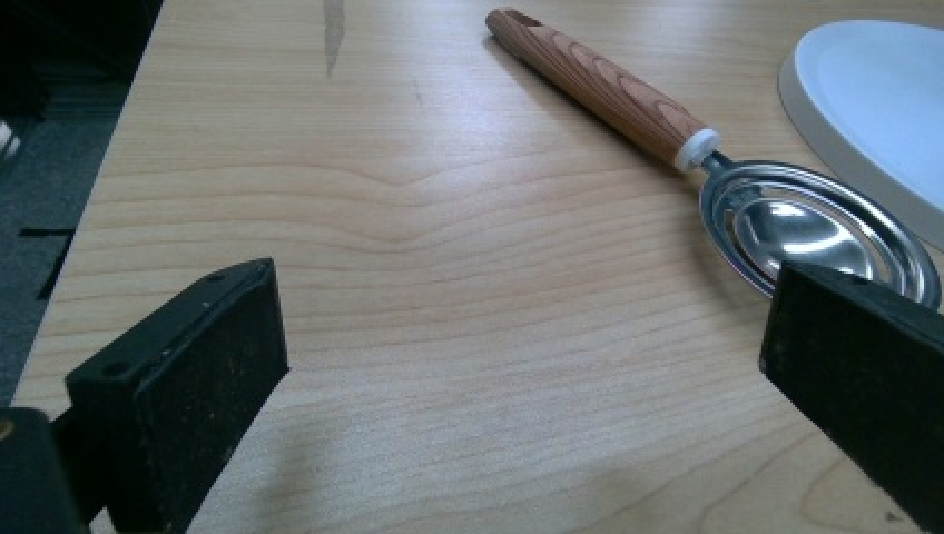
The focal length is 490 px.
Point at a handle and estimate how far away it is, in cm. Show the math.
Pixel: (633, 107)
Opposite edges: (585, 105), (613, 65)
Apparent size = √((613 − 585)² + (105 − 65)²) = 49 px
Real size ≈ 1.8 cm
Depth = focal length × real size ÷ apparent size = 490 × 1.8 ÷ 49 = 18.0 cm
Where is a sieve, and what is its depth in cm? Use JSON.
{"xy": [782, 214], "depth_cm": 16.1}
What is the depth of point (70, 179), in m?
0.906
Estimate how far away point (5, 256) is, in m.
0.791
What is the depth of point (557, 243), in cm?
15.4
